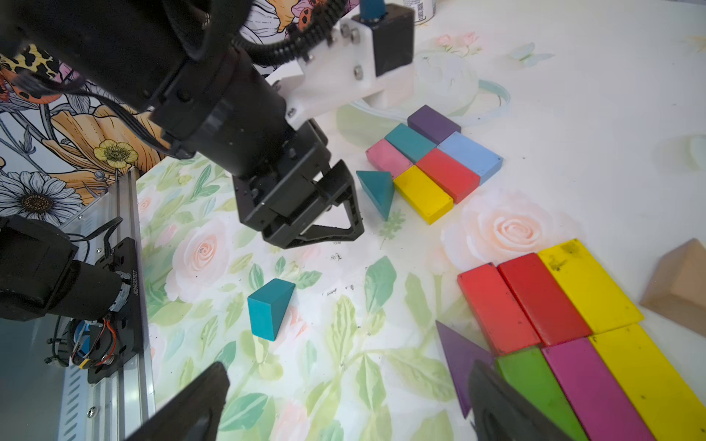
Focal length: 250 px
Query: With depth held fixed, what translation aligns the gripper with the green brick at (534, 382) in centimetres?
Result: 11.9 centimetres to the right, 6.4 centimetres down.
Query: Which way is the purple triangle at (459, 354) from the gripper, left or right?
Result: Right.
